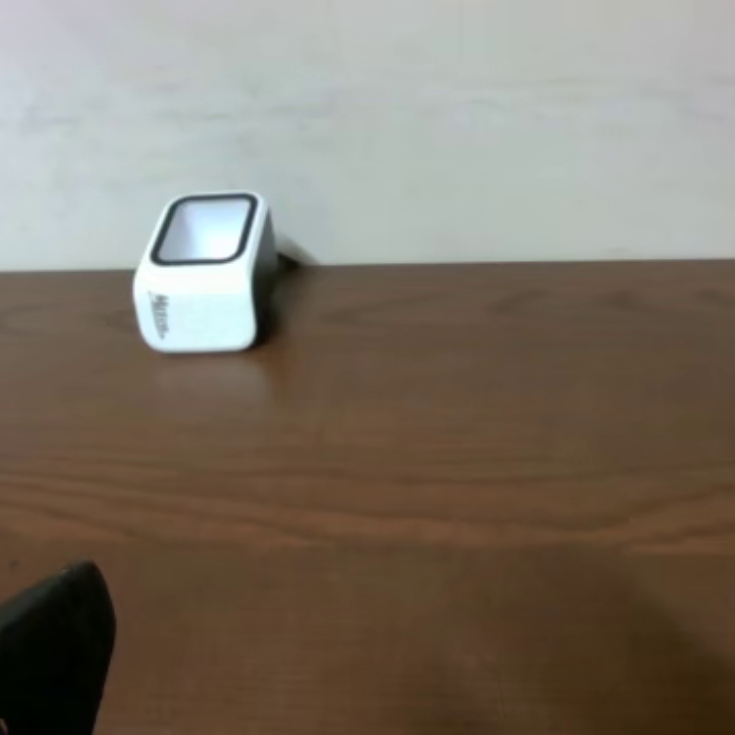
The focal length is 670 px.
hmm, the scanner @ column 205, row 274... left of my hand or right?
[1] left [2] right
[1]
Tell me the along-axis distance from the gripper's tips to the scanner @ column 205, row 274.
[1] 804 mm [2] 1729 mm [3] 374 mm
[3]
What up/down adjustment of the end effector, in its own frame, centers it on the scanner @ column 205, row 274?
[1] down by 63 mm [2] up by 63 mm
[1]
